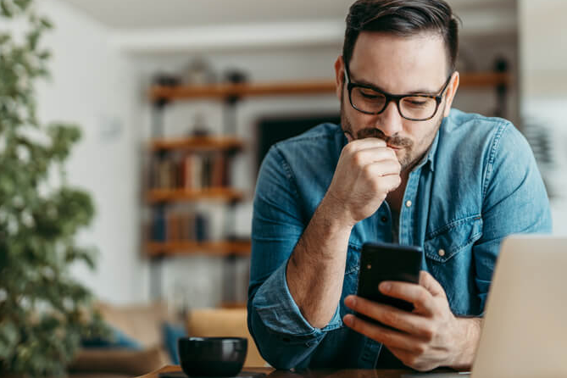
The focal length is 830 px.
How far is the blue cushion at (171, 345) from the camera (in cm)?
494.9
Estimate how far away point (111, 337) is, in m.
3.96
